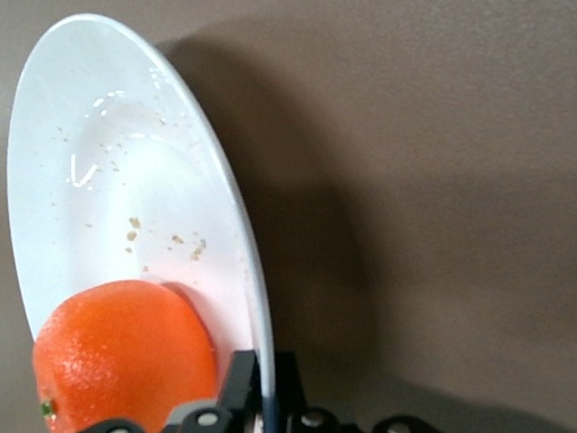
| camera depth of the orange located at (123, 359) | 185 mm |
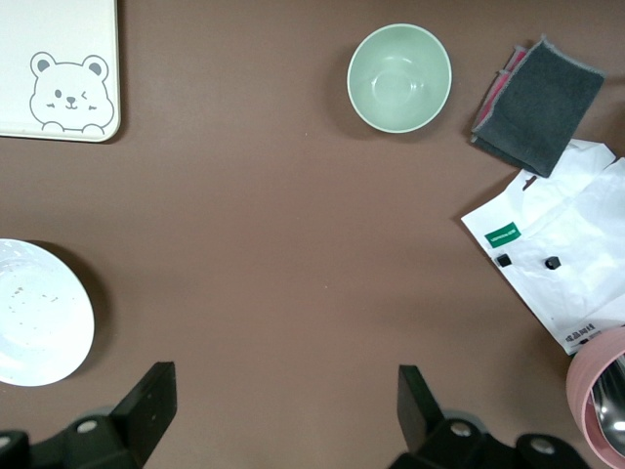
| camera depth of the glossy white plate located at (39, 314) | 570 mm |
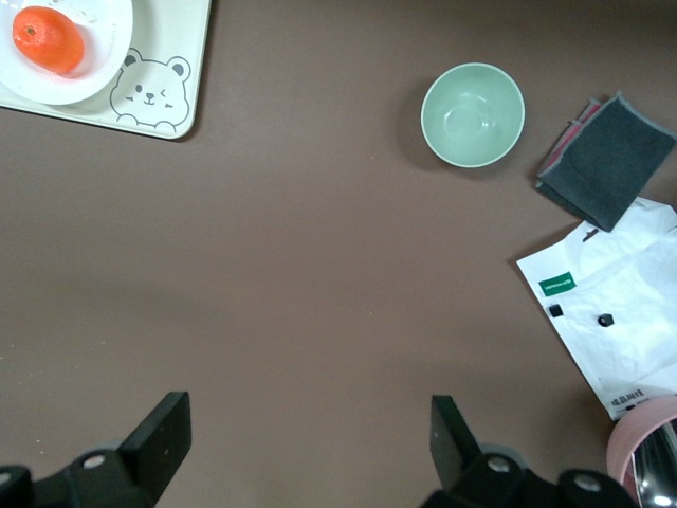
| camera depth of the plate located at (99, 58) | 568 mm |
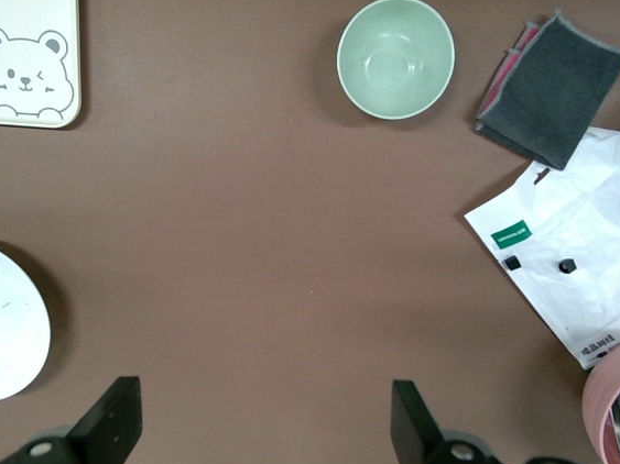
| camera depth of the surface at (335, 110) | 506 mm |
